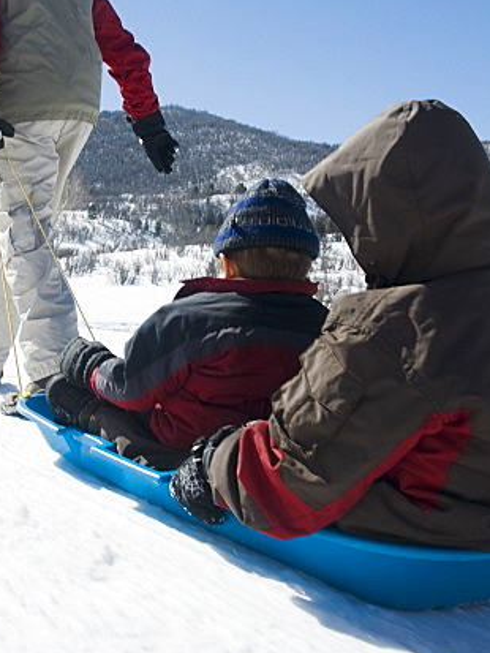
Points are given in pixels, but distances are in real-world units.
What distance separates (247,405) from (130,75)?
7.36 feet

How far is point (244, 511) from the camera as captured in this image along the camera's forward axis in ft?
4.97

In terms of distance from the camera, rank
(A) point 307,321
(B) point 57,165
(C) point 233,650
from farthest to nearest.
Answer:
1. (B) point 57,165
2. (A) point 307,321
3. (C) point 233,650

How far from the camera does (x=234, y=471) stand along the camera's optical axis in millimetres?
1561

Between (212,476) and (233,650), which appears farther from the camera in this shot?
(212,476)

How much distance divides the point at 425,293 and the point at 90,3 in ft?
8.32

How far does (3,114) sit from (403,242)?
221 centimetres

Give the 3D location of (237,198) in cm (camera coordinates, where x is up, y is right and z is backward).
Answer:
(38, -2, -207)

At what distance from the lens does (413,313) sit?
1.32 meters

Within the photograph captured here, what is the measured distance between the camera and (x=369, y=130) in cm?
140

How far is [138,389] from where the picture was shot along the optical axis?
6.41ft

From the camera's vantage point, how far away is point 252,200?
6.37 ft

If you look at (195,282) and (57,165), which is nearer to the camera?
(195,282)

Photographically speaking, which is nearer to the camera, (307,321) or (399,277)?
(399,277)

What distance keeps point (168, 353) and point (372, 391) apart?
72cm

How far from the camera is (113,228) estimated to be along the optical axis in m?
76.1

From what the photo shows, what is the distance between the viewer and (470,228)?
1.36m

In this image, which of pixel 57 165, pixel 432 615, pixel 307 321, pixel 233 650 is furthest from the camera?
pixel 57 165

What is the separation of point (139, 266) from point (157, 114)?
32973 millimetres

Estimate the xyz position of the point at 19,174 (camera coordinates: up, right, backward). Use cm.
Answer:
(65, -97, -293)

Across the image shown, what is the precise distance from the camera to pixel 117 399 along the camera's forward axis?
200cm

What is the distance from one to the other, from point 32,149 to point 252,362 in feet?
5.69

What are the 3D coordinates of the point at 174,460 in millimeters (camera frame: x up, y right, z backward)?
(-350, -193, -1976)
